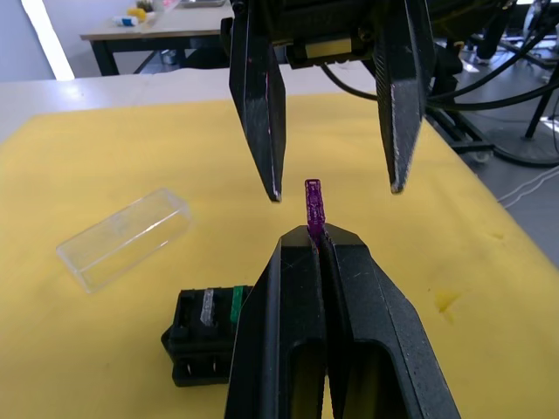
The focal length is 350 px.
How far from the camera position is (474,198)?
0.959 feet

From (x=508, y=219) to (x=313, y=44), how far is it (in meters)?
0.227

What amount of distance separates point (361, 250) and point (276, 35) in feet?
0.300

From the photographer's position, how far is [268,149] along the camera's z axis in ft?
0.337

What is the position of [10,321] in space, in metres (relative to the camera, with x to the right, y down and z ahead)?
(-0.180, 0.076, 0.226)

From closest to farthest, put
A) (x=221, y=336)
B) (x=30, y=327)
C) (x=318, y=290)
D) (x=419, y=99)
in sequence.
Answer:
(x=318, y=290) < (x=419, y=99) < (x=221, y=336) < (x=30, y=327)

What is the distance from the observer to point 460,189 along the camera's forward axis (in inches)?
11.93

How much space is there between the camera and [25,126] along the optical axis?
0.480 m

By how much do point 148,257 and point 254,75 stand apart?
0.191 m

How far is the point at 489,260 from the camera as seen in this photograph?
23.8 cm

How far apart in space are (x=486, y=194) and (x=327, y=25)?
0.240 m

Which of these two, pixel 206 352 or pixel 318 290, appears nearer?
pixel 318 290

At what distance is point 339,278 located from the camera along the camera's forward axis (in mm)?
68

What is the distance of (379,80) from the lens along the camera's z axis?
110 mm

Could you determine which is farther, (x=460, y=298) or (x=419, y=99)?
(x=460, y=298)

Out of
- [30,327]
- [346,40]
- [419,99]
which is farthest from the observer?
[30,327]

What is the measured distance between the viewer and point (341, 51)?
0.135m

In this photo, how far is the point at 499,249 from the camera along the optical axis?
0.246 m

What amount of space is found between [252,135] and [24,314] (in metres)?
0.227

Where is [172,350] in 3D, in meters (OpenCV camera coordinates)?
(-0.054, 0.071, 0.171)

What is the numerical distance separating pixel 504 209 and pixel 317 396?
28.5cm

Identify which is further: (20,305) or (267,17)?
(20,305)

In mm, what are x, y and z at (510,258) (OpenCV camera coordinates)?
(160, 36, 238)
